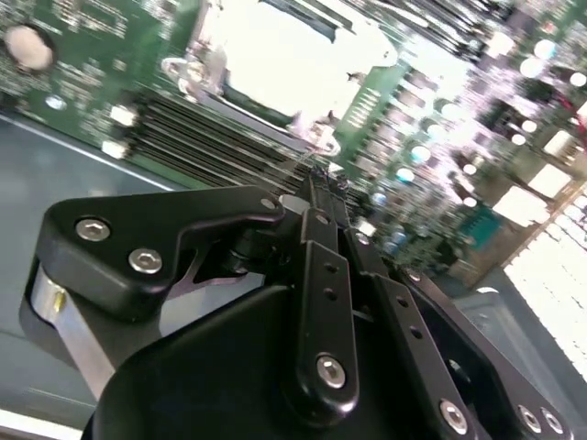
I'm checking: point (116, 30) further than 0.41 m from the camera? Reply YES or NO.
NO
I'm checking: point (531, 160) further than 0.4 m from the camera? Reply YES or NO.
NO
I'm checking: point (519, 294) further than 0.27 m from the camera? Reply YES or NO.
NO
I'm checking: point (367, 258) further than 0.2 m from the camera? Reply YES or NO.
NO
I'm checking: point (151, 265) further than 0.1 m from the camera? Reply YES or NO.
NO
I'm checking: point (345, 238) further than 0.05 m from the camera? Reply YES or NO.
YES
